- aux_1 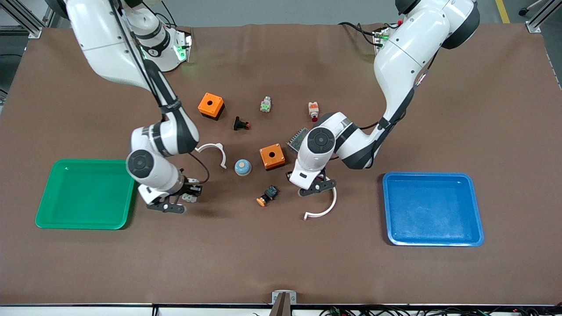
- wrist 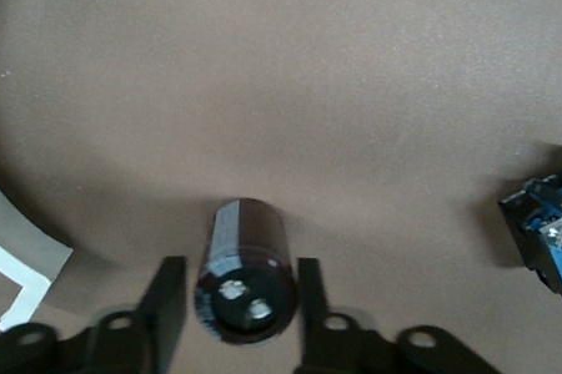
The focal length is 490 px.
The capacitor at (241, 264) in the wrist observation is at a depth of 13.3 centimeters.
